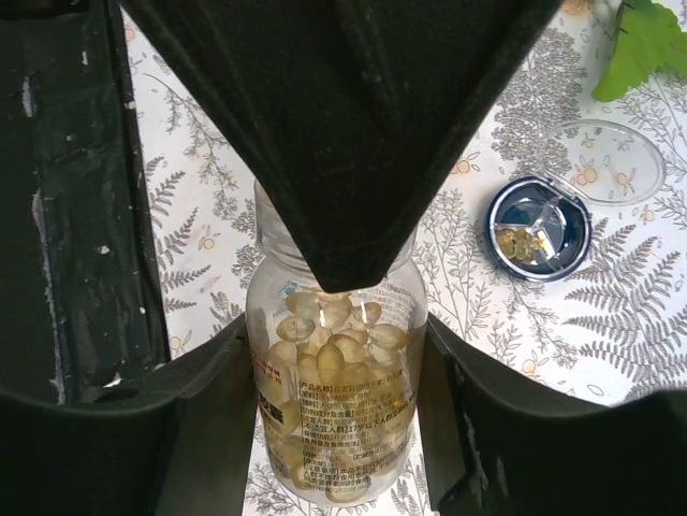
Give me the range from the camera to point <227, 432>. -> 3.8 inches
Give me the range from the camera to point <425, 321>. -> 4.6 inches
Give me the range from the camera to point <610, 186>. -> 12.2 inches
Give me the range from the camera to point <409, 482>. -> 11.2 inches
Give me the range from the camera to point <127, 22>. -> 12.5 inches
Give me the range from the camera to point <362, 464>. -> 4.5 inches
